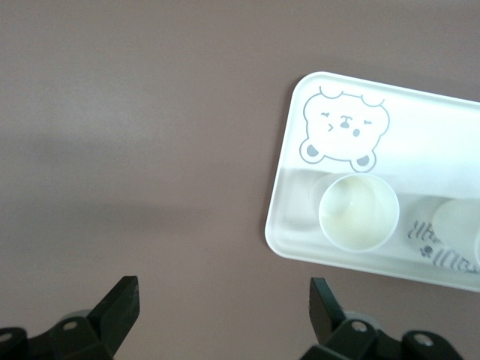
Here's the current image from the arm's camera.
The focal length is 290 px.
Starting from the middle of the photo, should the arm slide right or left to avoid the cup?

Left

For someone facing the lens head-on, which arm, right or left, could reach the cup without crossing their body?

Left

